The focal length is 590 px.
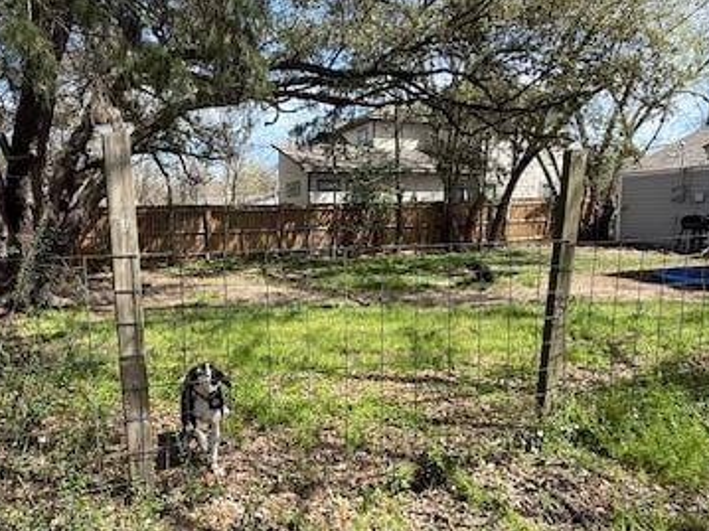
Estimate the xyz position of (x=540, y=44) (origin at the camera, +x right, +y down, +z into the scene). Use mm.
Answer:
(3178, -3864, 10872)

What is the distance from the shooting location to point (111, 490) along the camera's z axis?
245 cm

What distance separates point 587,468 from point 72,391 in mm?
2743

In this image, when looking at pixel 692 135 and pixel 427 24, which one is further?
pixel 692 135

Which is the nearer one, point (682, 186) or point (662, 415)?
point (662, 415)

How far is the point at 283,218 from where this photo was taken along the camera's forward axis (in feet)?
54.5

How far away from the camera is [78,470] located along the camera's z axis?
7.98ft

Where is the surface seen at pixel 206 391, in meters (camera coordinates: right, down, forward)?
(-0.71, 0.60, 2.71)

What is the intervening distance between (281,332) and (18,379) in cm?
371

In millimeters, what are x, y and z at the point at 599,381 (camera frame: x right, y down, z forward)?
(1601, 783, 4111)

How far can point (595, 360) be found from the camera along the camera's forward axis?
4.71 m

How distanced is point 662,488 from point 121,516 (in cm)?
242

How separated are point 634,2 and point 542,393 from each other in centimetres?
1170

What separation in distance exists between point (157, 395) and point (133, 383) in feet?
5.14

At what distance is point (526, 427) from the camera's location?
10.7 feet

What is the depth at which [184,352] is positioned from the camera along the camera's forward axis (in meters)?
4.86

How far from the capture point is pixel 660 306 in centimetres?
733

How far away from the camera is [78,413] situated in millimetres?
3164

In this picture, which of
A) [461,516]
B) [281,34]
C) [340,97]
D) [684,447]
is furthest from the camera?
[340,97]

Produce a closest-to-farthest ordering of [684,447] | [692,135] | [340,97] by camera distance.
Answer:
[684,447]
[340,97]
[692,135]

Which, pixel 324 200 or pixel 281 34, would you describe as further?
pixel 324 200

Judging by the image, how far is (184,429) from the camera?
9.08 feet

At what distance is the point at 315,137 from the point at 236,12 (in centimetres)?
944
